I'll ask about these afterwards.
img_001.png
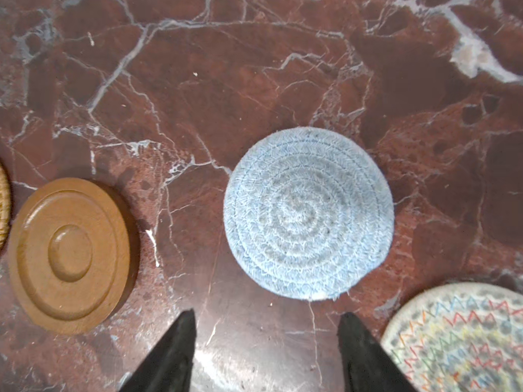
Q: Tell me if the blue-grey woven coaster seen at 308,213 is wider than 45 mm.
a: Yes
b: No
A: a
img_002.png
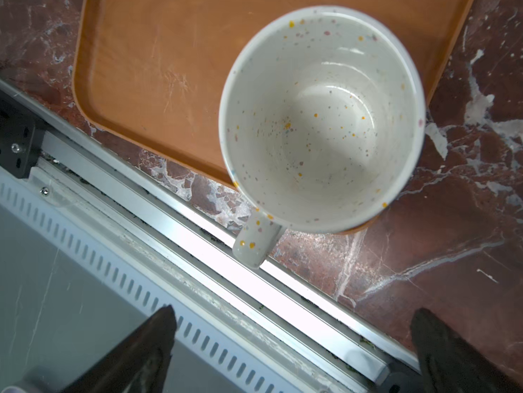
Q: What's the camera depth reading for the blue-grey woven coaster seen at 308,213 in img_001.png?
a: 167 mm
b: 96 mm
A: a
